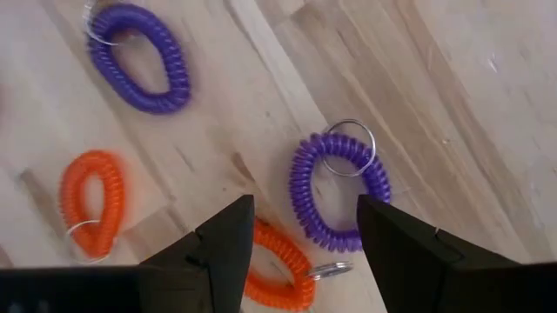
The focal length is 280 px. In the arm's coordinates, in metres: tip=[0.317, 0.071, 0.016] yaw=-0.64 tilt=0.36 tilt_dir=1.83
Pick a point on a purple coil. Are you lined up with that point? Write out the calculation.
Purple coil: at (337, 144)
Spot straight below the gripper: (319, 190)
Offset right in the image ≈ 0.007 m
Offset up in the image ≈ 0.022 m
Image right, in the arm's axes = (cos(yaw), sin(yaw)) = (cos(-0.64), sin(-0.64)) = (0.802, -0.597)
Image up, in the arm's axes = (-sin(yaw), cos(yaw)) = (0.597, 0.802)
Move = offset right × image right + offset up × image up = 0.007 × (0.802, -0.597) + 0.022 × (0.597, 0.802) = (0.019, 0.013) m
New position = tip + move = (0.317, 0.071) + (0.019, 0.013) = (0.336, 0.084) m
Length of the move = √(0.019² + 0.013²) = 0.023 m
Lined up (within 0.02 m)? 0.023 ≥ 0.02, so no
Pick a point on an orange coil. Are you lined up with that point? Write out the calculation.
Orange coil: at (291, 296)
Spot straight below the gripper: (319, 190)
Offset right in the image ≈ -0.012 m
Offset up in the image ≈ -0.053 m
Image right, in the arm's axes = (cos(yaw), sin(yaw)) = (cos(-0.64), sin(-0.64)) = (0.802, -0.597)
Image up, in the arm's axes = (-sin(yaw), cos(yaw)) = (0.597, 0.802)
Move = offset right × image right + offset up × image up = -0.012 × (0.802, -0.597) + (-0.053) × (0.597, 0.802) = (-0.041, -0.035) m
New position = tip + move = (0.317, 0.071) + (-0.041, -0.035) = (0.276, 0.036) m
Length of the move = √((-0.041)² + (-0.035)²) = 0.054 m
Lined up (within 0.02 m)? 0.054 ≥ 0.02, so no
